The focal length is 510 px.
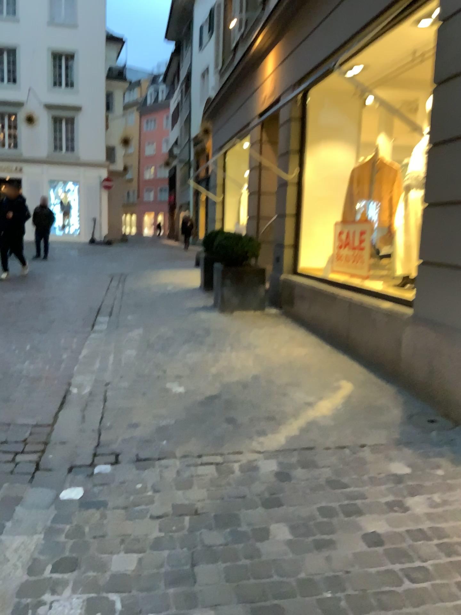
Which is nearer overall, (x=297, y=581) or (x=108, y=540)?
(x=297, y=581)

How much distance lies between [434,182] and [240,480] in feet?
7.67

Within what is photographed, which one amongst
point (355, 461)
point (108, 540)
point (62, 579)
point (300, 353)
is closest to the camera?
point (62, 579)

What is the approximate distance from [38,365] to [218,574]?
281cm

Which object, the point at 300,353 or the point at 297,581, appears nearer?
the point at 297,581

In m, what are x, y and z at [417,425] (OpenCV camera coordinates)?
(1.16, 0.77, 3.15)

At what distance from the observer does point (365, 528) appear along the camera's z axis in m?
2.07

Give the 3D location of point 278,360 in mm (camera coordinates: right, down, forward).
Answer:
(432, 526, 4512)

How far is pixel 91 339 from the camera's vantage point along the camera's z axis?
197 inches

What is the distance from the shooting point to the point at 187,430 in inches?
120

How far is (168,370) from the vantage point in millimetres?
4191

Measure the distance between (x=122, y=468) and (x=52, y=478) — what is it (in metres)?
0.33

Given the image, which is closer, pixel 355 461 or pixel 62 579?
pixel 62 579

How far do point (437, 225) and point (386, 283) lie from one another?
41.9 inches

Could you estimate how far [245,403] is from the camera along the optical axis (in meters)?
3.48

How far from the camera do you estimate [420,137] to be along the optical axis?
11.8 ft

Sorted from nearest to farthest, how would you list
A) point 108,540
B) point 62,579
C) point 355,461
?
point 62,579
point 108,540
point 355,461

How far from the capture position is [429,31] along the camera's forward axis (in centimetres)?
396

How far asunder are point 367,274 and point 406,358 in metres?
1.26

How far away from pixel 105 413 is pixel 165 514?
1242 mm

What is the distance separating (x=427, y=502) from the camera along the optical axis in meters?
2.27

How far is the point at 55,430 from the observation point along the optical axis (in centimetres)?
299

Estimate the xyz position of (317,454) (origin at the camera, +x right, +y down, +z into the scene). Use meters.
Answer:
(0.47, 0.82, 2.74)
